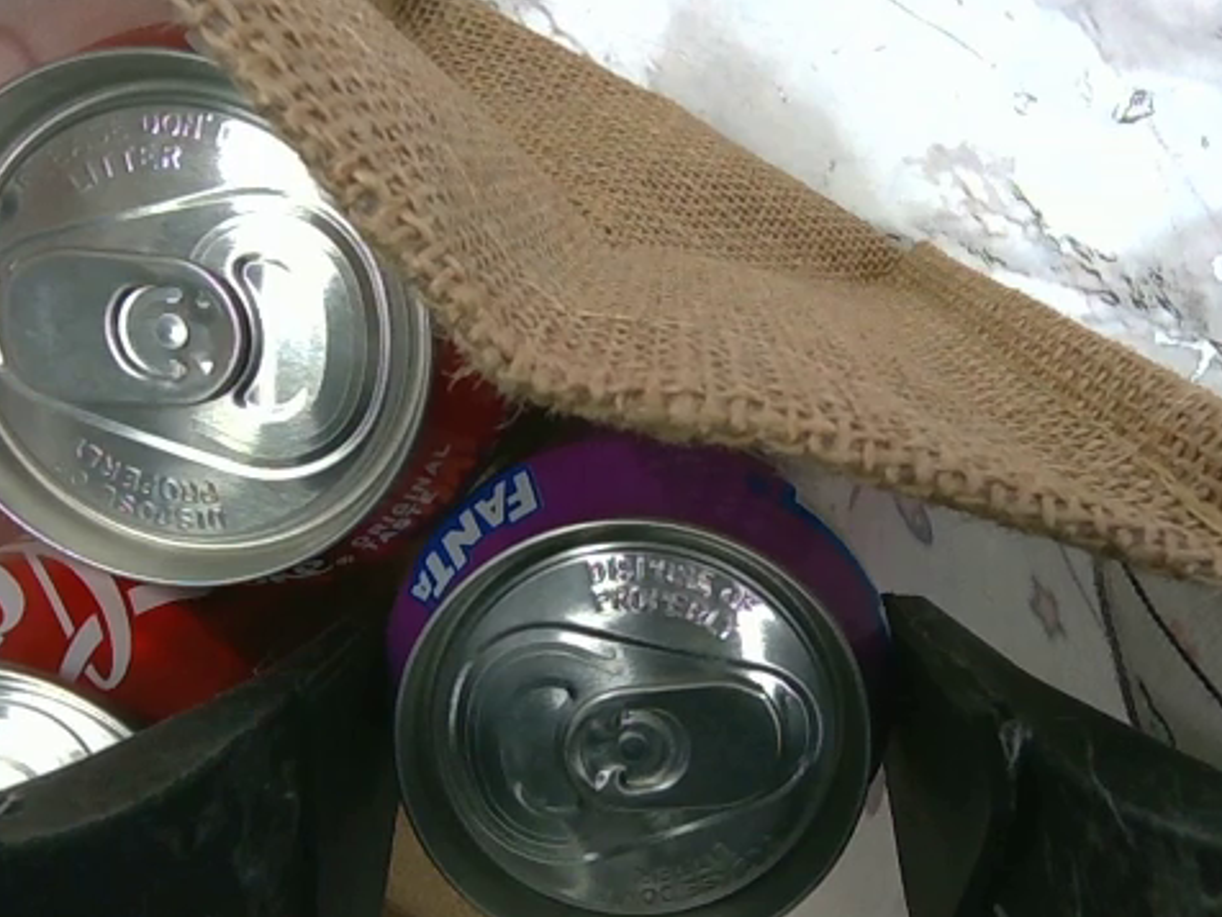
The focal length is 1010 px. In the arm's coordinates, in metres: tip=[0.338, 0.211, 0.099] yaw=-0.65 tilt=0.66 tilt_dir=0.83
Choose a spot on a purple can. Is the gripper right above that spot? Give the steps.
Purple can: at (602, 640)
Where the gripper would land: (649, 611)
Offset right in the picture ≈ -0.006 m
Offset up in the picture ≈ 0.013 m, after correcting for the viewing angle (in raw pixels, the point is below the landing spot)
Picture right, in the arm's axes = (cos(yaw), sin(yaw)) = (cos(-0.65), sin(-0.65)) = (0.796, -0.605)
Picture up, in the arm's axes = (-sin(yaw), cos(yaw)) = (0.605, 0.796)
Move = offset right · picture right + offset up · picture up = -0.006 · (0.796, -0.605) + 0.013 · (0.605, 0.796) = (0.003, 0.014) m
New position = tip + move = (0.338, 0.211) + (0.003, 0.014) = (0.341, 0.225) m
Distance to move = √(0.003² + 0.014²) = 0.014 m
Lined up (within 0.02 m)? 0.014 < 0.02, so yes
